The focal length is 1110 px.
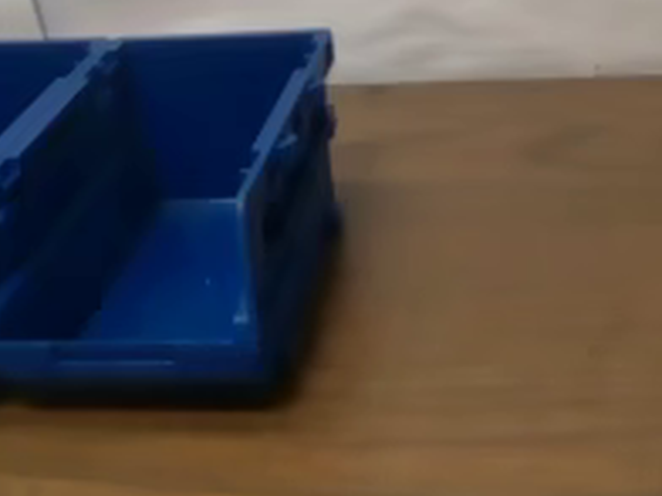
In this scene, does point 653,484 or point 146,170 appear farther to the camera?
point 146,170

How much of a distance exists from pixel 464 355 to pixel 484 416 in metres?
0.03

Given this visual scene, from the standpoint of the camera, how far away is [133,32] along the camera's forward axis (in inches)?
24.17

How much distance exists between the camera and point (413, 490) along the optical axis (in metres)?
0.35

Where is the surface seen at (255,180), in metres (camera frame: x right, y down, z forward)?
(-0.023, -0.022, 0.364)

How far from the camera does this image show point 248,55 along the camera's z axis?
1.555 feet

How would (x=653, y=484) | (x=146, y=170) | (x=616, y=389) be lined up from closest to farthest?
(x=653, y=484) → (x=616, y=389) → (x=146, y=170)

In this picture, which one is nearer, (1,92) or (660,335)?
(660,335)

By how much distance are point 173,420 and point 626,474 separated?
0.15 meters

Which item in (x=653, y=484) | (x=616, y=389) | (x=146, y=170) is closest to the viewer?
(x=653, y=484)

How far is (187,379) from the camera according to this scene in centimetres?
37.6

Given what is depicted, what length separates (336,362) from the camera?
16.07 inches

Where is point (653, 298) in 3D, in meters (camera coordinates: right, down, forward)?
(0.125, 0.020, 0.415)

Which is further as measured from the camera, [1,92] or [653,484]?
[1,92]

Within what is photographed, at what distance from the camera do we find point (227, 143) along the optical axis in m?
0.50

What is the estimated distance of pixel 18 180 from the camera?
0.39m

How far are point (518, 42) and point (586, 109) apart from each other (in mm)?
52

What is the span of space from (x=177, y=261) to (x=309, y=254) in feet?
0.25

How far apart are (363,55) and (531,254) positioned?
19.5 cm

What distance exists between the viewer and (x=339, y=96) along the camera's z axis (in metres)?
0.61

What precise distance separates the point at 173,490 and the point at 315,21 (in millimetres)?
307

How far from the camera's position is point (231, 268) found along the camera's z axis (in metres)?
0.47

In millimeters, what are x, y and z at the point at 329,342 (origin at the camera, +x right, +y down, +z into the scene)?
(1, 35, 419)
